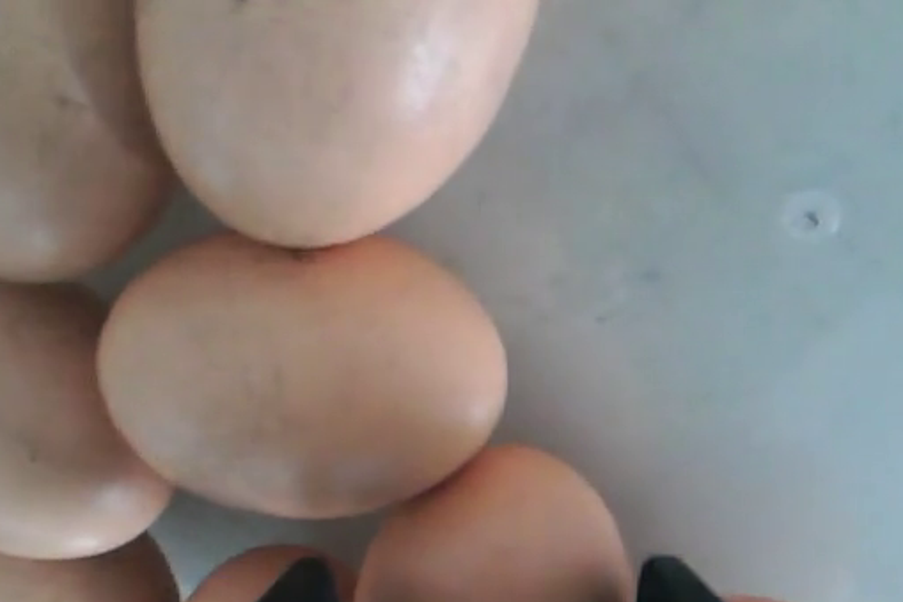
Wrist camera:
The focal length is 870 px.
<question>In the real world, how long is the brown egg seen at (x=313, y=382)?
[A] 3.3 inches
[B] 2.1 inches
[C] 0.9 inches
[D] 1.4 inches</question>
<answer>B</answer>
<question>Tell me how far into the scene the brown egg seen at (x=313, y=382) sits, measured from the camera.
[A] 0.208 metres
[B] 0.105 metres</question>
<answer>B</answer>
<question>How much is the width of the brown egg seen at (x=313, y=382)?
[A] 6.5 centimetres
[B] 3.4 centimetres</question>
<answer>B</answer>
